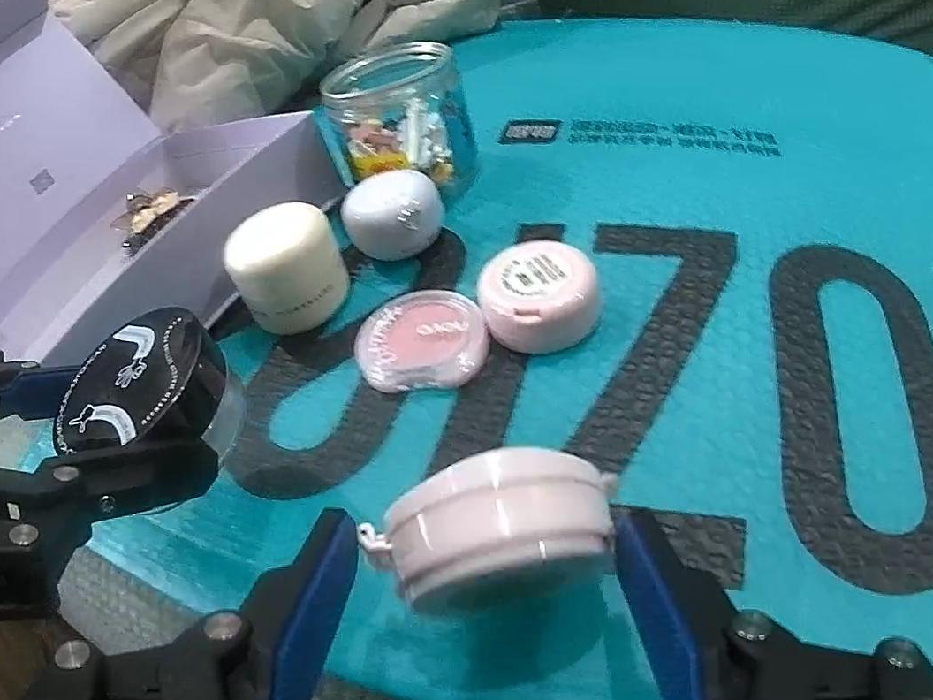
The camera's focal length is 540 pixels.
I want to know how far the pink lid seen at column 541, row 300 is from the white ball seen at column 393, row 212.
9.1 centimetres
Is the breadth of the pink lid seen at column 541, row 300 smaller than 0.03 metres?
no
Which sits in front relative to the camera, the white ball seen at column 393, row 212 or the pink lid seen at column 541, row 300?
the pink lid
